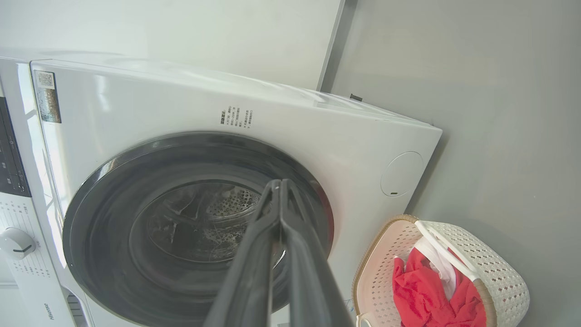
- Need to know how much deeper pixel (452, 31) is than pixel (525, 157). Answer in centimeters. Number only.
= 14.4
